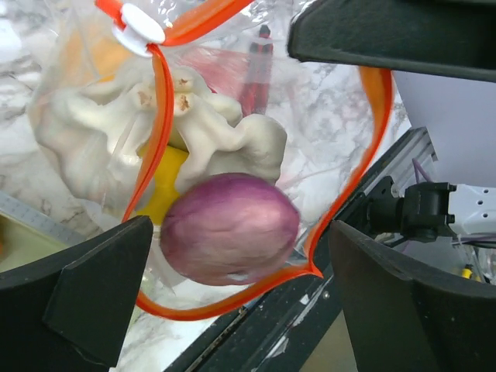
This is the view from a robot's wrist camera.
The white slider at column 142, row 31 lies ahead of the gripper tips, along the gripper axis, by 2.9 cm.
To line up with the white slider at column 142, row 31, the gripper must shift left.
